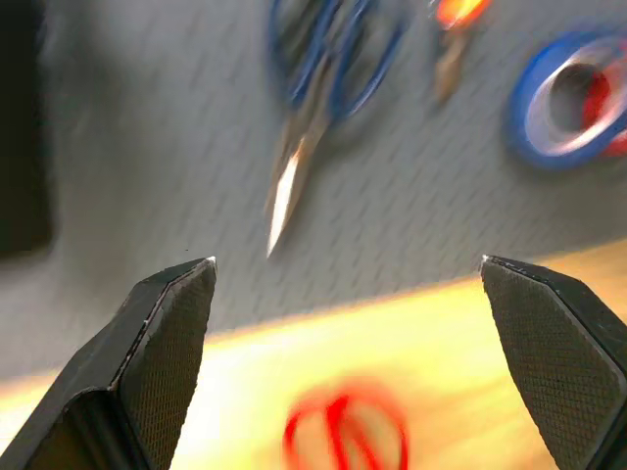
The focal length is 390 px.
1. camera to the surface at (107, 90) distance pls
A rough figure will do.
about 233 millimeters
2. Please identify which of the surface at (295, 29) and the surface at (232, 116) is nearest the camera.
the surface at (295, 29)
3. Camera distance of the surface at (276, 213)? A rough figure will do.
about 278 millimeters
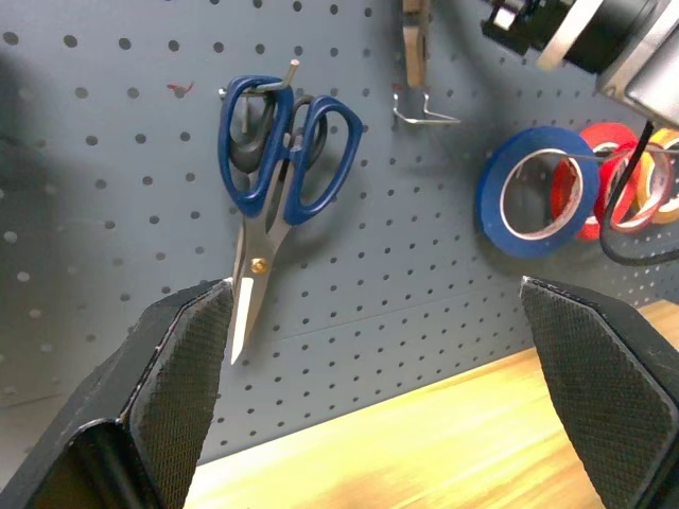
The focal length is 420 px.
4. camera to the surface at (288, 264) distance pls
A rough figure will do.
about 307 millimeters
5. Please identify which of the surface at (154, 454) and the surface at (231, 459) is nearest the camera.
the surface at (154, 454)
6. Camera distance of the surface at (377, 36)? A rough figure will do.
about 274 millimeters
